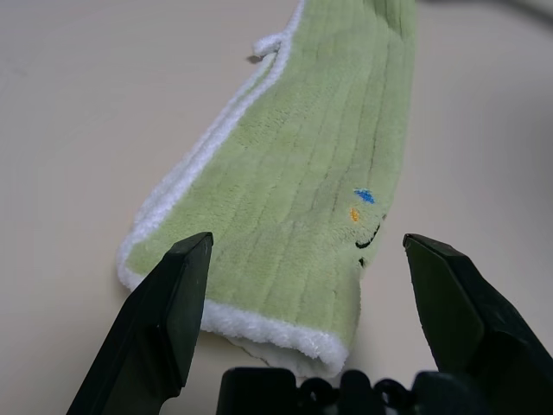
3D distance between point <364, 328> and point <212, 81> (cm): 20.8
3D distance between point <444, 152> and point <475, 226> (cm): 6.4
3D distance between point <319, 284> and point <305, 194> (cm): 5.9
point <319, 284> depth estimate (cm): 14.5
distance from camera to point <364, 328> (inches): 6.4
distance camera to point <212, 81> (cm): 26.4
